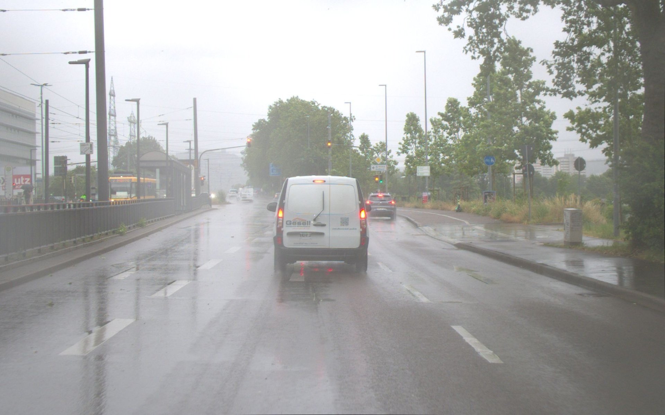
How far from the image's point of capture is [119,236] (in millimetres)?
31854

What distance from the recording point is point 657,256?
23.5m

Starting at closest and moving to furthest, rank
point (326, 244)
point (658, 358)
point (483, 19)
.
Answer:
1. point (658, 358)
2. point (326, 244)
3. point (483, 19)

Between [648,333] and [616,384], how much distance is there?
12.9ft

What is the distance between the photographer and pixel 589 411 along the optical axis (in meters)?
8.36

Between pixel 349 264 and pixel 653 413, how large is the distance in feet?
41.9

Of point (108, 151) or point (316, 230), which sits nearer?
point (316, 230)

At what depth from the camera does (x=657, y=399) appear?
347 inches

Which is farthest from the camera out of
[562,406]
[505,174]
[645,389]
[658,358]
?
[505,174]

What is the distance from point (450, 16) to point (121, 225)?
10.9m

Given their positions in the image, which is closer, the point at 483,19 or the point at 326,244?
the point at 326,244

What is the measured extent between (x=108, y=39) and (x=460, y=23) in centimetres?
1092

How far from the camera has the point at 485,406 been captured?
850cm

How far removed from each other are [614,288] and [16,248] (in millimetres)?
9848

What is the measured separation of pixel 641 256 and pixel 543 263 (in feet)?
7.85

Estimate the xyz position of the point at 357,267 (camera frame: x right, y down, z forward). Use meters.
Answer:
(0.48, 1.13, 20.93)

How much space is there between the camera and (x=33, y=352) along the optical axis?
10.7 metres

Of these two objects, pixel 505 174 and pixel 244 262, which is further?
pixel 505 174

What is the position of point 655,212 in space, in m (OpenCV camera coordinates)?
(6.69, 0.19, 24.43)

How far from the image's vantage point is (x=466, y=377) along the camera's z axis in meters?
9.85

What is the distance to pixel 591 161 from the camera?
5239 cm

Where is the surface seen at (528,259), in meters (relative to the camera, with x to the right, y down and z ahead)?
(4.18, 1.18, 25.07)

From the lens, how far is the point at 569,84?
30166 mm
